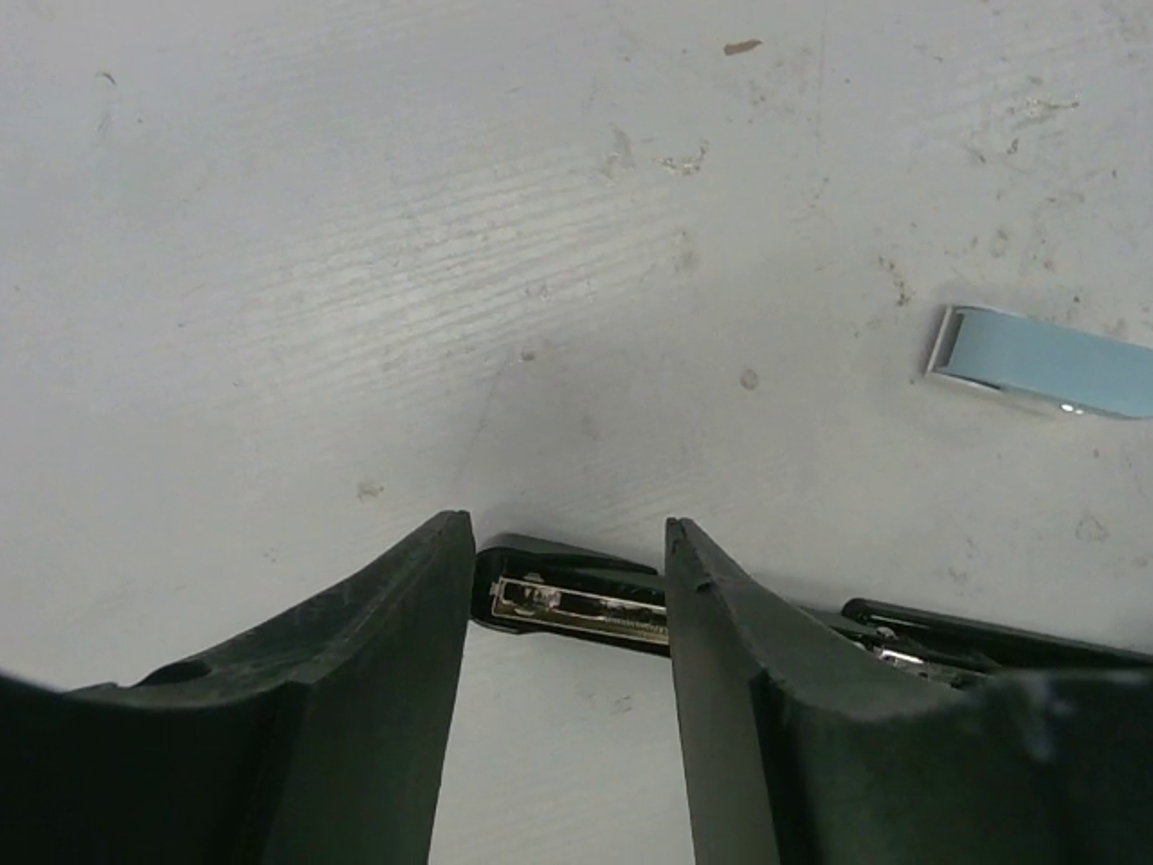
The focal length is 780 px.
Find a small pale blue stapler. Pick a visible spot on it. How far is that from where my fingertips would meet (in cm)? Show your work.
Where the fingertips would meet: at (566, 531), depth: about 14.9 cm
Small pale blue stapler: at (1056, 366), depth: about 23.8 cm
Ahead = object depth - fingertip depth = 23.8 - 14.9 = 8.9 cm
Right of the fingertips: about 14.8 cm
Down from the fingertips: about -4.0 cm
Total distance = sqrt(ahead^2 + right^2 + down^2) = sqrt(8.9^2 + 14.8^2 + (-4.0)^2) = 17.7 cm
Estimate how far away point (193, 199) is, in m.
0.252
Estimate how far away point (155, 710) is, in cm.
4.4
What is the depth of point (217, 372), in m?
0.260
